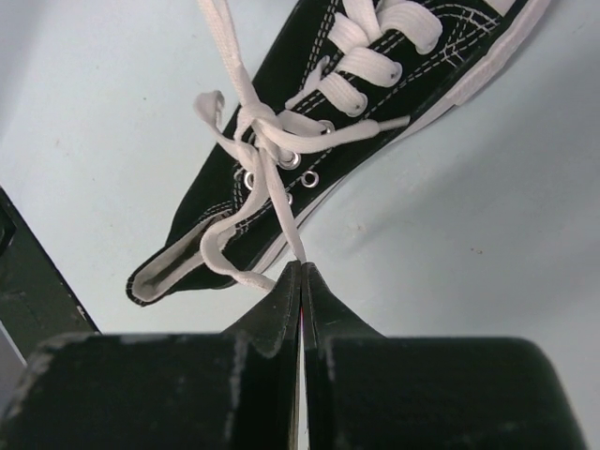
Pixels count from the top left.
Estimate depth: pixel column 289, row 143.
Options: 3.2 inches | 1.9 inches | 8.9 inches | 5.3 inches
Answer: 5.3 inches
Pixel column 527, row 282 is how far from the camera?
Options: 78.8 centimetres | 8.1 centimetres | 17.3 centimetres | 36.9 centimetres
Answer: 17.3 centimetres
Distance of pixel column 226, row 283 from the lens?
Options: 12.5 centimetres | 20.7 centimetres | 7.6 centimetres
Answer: 20.7 centimetres
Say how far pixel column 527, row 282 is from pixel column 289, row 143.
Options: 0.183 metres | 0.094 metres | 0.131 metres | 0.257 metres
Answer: 0.131 metres
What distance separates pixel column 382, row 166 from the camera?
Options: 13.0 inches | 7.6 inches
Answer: 7.6 inches
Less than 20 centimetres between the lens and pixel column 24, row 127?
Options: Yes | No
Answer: No
